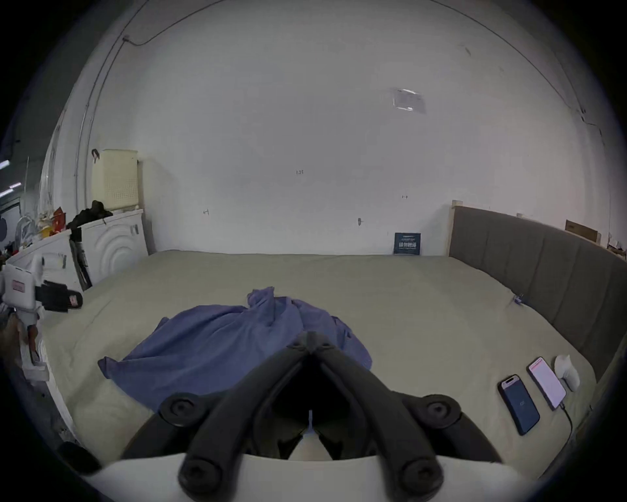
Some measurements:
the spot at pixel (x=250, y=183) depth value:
102 cm
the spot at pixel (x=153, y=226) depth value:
115 cm
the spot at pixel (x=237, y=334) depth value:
36 cm
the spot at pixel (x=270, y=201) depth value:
104 cm
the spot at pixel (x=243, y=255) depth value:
107 cm
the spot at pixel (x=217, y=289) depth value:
63 cm
